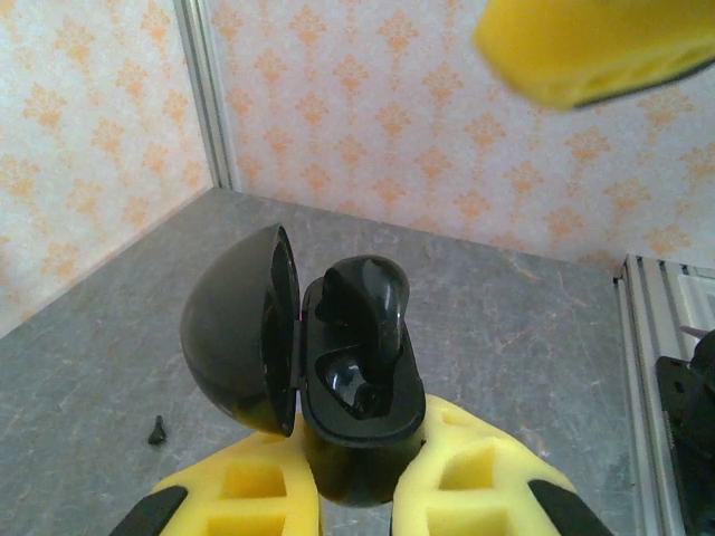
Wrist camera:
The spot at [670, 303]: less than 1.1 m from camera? Yes.
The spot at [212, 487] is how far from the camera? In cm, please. 6.3 cm.
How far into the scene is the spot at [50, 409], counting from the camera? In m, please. 0.455 m.
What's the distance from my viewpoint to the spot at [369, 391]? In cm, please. 7.6 cm.
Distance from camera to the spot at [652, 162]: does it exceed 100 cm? No.
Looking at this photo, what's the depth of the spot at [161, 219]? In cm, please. 75.7 cm.
